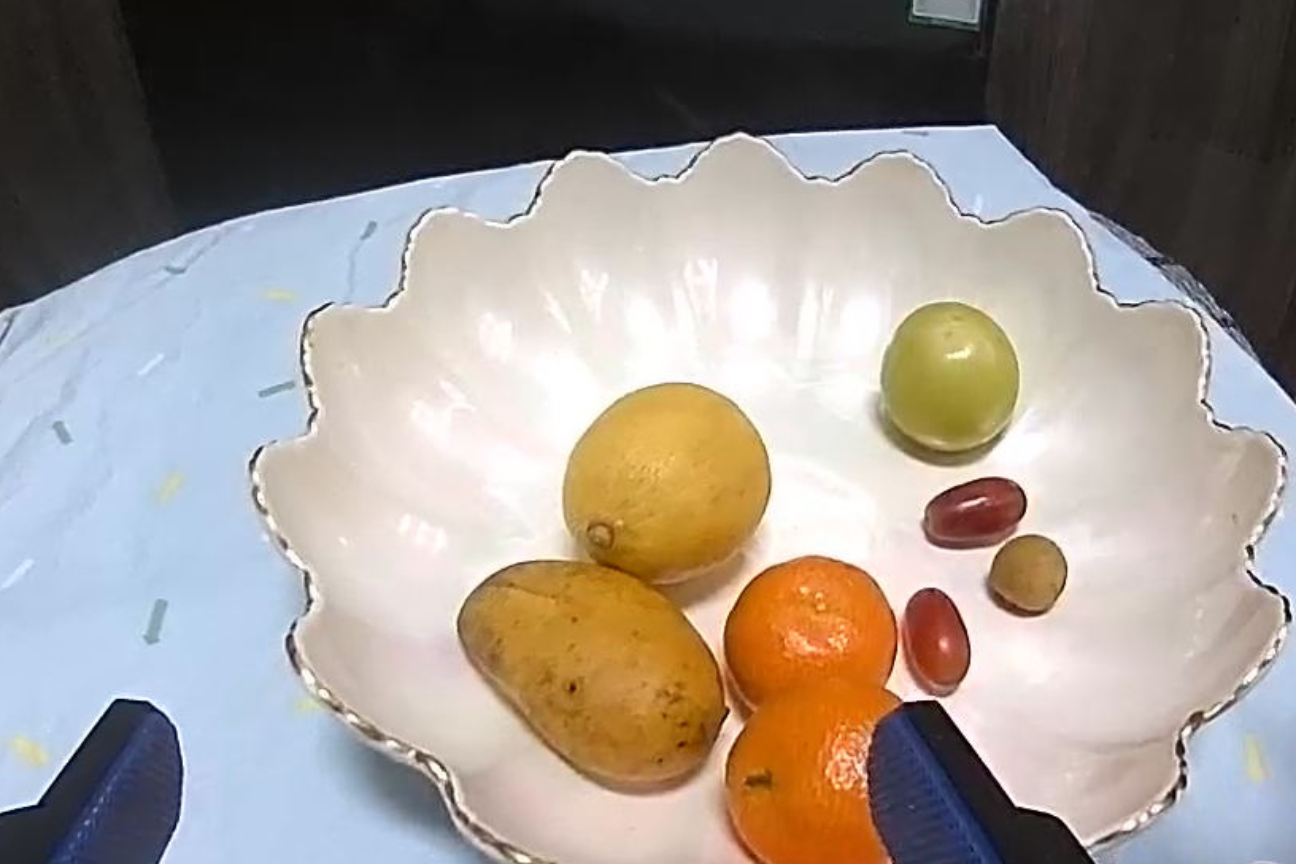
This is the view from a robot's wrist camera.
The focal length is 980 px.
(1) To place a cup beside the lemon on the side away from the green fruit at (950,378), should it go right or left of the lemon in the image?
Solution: left
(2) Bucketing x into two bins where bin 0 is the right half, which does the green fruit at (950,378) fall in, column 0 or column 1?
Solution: column 0
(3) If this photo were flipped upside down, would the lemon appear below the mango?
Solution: yes
